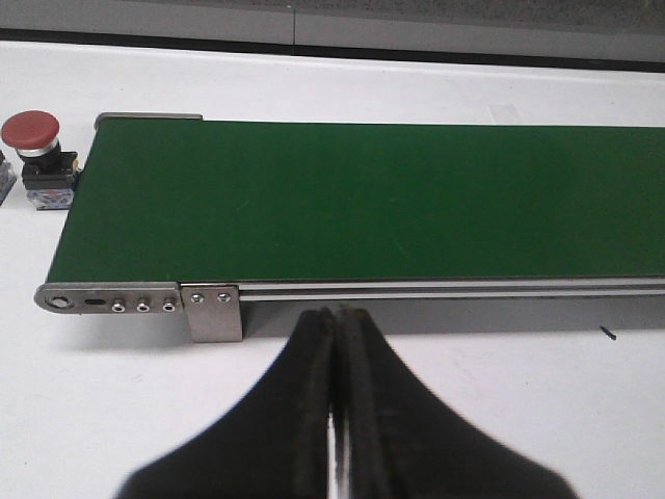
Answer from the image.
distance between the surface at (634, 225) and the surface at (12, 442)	42.6 cm
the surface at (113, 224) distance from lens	32.7 cm
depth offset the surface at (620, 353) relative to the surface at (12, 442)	7.1 cm
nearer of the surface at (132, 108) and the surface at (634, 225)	the surface at (634, 225)
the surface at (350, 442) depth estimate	7.8 cm
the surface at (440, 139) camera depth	40.4 cm
